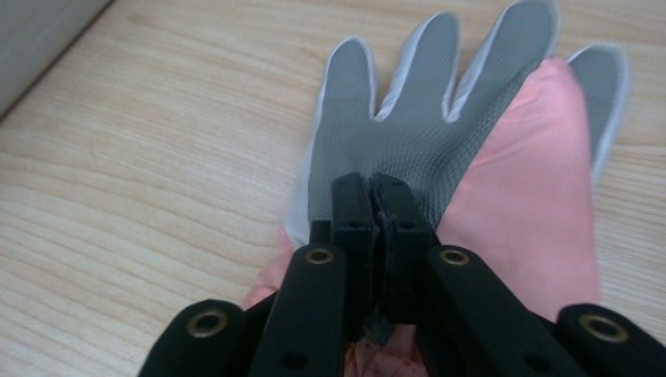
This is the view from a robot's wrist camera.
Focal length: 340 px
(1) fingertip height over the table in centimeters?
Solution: 2.9 centimetres.
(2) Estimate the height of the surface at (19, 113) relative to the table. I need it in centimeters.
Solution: 0.0 centimetres.
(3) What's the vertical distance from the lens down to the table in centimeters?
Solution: 13.3 centimetres.
